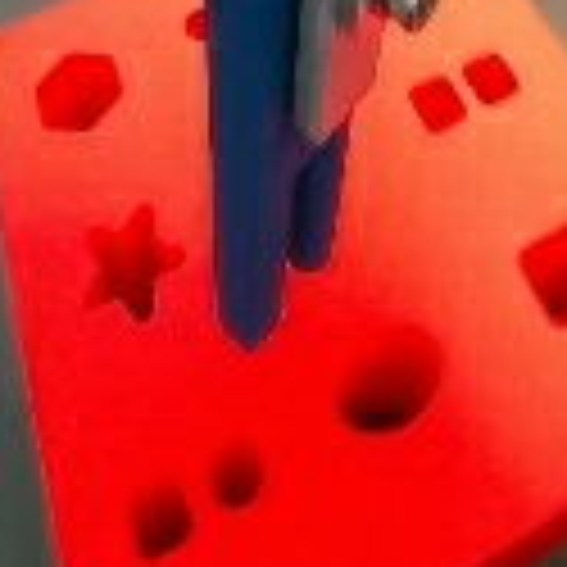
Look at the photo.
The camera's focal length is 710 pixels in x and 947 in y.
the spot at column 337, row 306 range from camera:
24 cm
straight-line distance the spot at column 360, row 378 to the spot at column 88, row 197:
11 cm
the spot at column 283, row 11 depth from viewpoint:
12 cm
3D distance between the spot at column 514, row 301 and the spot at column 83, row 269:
15 cm
